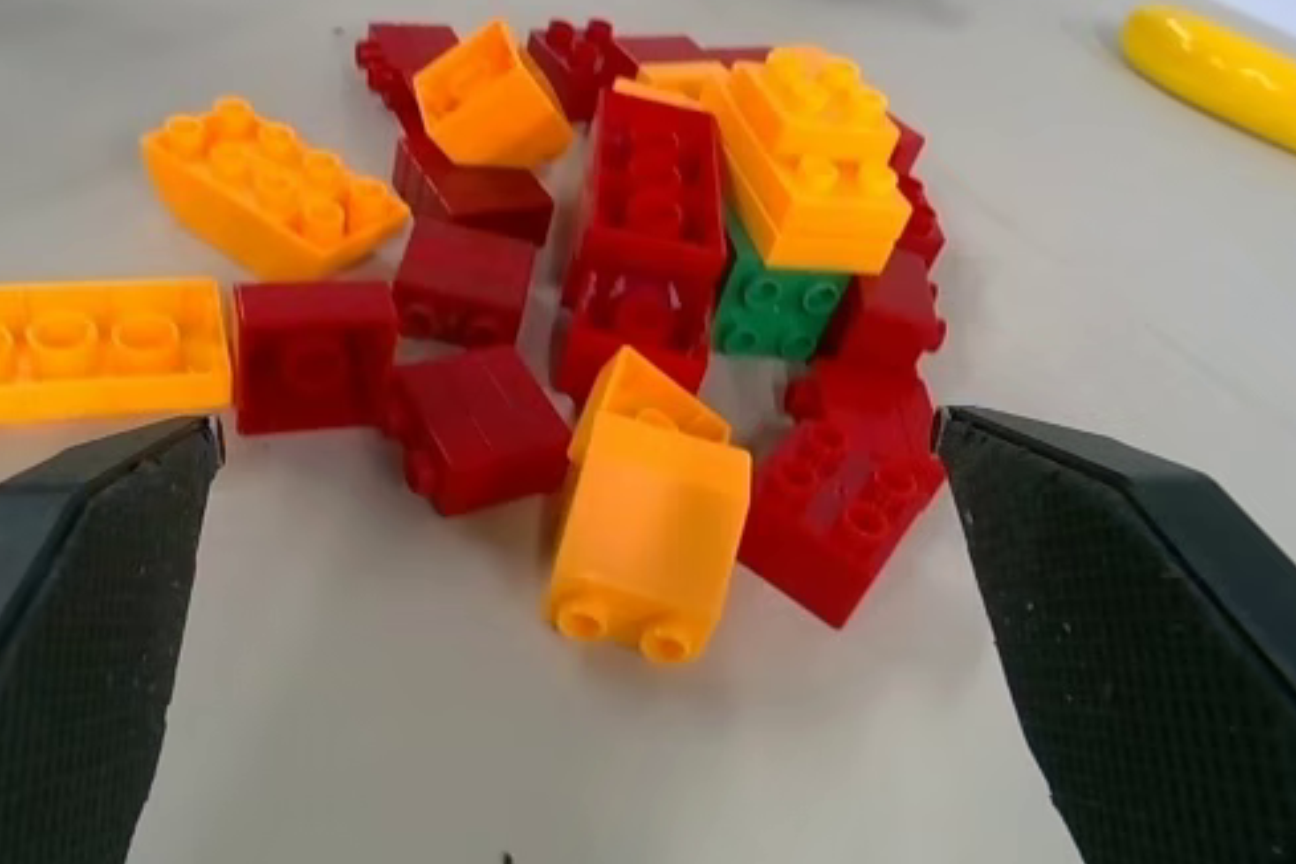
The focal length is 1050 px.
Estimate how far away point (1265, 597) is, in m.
0.06
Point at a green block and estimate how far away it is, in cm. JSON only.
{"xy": [780, 306], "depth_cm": 24.8}
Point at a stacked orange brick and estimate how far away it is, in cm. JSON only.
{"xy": [817, 168], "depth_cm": 22.9}
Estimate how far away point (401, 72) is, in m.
0.29
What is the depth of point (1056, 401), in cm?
27.9
